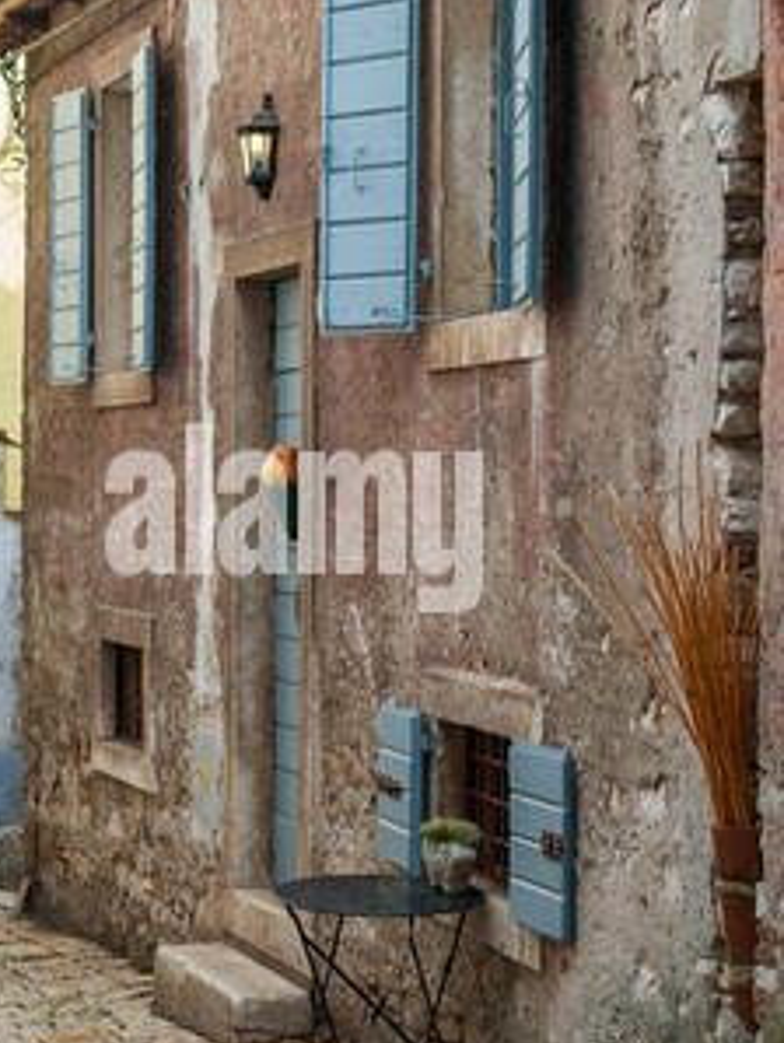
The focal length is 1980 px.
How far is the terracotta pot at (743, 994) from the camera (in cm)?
489.5
